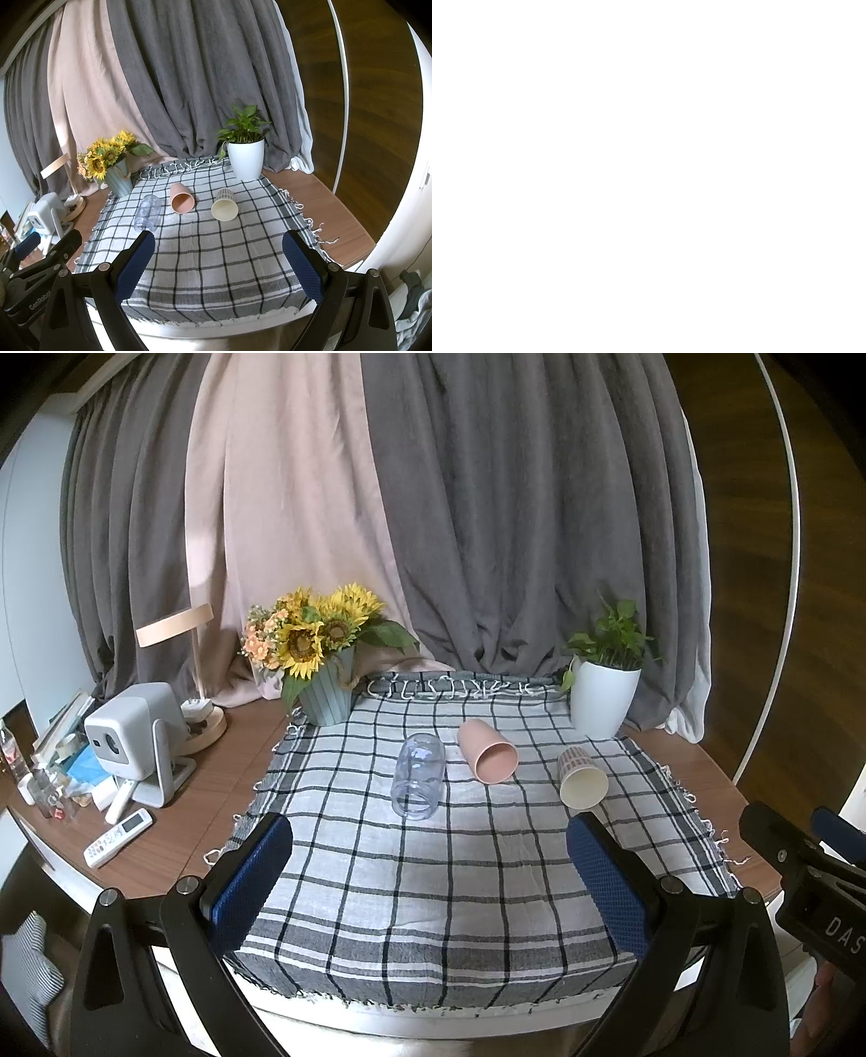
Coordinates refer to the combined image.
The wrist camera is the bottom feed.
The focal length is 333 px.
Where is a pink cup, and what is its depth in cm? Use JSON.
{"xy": [488, 752], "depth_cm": 52.5}
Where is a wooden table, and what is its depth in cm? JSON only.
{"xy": [216, 787], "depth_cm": 49.7}
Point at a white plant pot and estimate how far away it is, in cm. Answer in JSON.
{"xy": [603, 699], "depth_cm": 55.9}
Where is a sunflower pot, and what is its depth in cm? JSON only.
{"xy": [324, 699], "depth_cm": 63.3}
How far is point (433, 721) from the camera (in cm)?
67.1
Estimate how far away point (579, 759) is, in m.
0.455
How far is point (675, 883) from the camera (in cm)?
6.1
